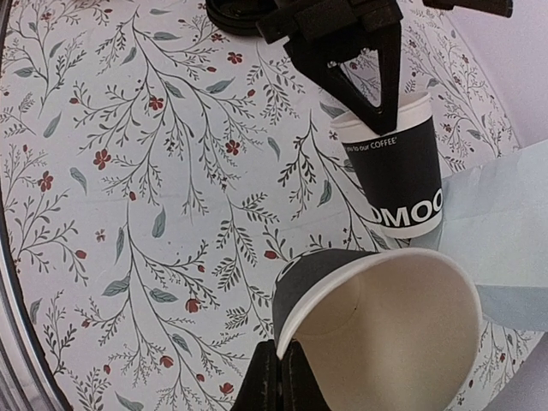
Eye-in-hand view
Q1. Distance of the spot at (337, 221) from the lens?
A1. 27 centimeters.

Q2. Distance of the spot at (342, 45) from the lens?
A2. 14 centimeters.

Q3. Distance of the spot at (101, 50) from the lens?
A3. 25 centimeters.

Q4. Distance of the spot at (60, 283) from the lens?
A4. 20 centimeters.

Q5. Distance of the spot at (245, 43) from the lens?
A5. 29 centimeters.

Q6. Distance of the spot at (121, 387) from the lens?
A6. 20 centimeters.

